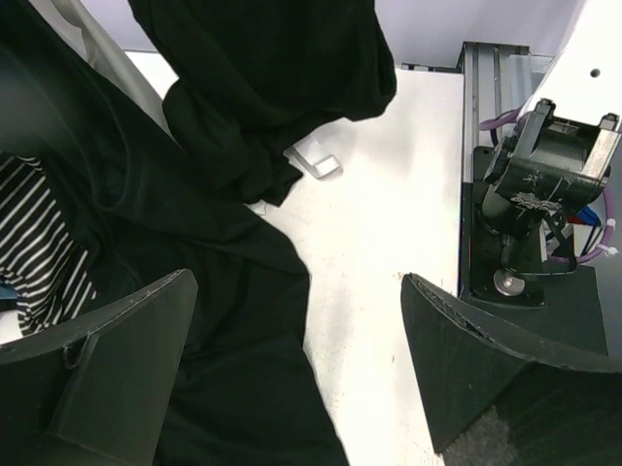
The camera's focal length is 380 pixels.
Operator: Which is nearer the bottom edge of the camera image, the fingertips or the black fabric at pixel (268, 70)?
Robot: the fingertips
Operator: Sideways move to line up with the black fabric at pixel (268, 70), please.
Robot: left by 34 millimeters
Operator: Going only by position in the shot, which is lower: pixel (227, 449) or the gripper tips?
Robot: pixel (227, 449)
